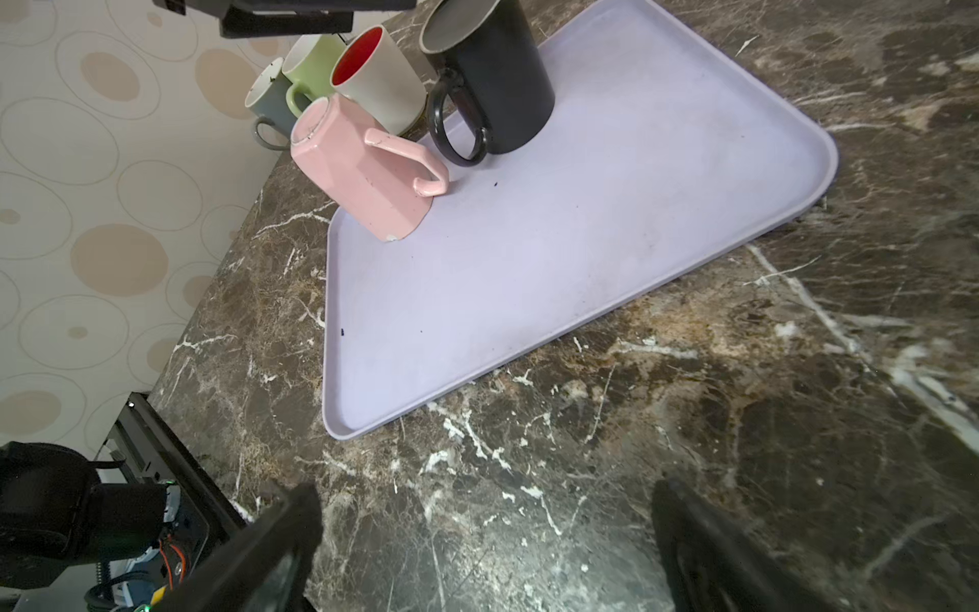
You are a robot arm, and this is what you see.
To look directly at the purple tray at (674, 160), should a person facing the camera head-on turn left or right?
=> Left.
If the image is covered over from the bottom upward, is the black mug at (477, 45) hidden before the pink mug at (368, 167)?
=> No.
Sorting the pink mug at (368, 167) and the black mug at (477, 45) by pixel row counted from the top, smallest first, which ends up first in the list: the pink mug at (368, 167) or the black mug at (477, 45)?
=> The black mug.
